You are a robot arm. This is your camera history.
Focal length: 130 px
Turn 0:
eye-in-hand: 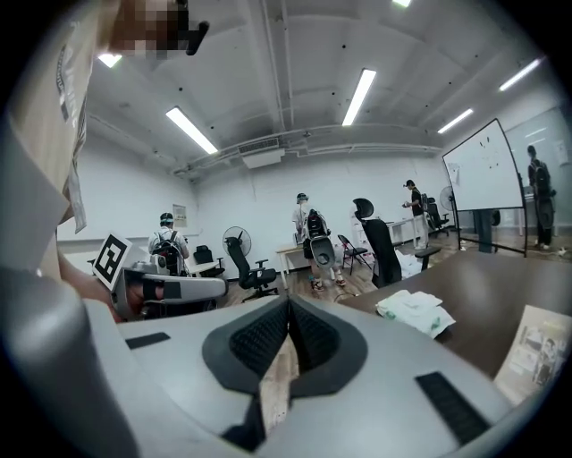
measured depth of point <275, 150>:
8.8 feet
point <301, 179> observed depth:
11.0 feet
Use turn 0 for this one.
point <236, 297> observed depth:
7.6 feet
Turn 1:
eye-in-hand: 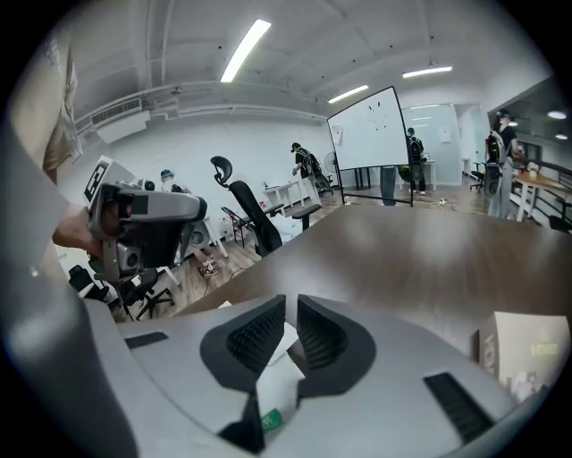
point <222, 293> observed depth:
0.9 feet
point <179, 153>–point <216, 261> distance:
7.6 feet
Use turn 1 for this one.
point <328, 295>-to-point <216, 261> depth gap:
6.1 feet
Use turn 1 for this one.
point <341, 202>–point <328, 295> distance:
10.9 feet
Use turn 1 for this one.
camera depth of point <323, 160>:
15.2 feet
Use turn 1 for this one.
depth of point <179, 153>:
6.8 feet
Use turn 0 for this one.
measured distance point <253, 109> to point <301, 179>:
6.4 feet
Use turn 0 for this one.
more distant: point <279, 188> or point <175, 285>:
point <279, 188>
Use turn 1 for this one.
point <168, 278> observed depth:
6.3 feet
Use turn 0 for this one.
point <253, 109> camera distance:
6.6 feet
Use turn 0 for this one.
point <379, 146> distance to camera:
9.3 feet
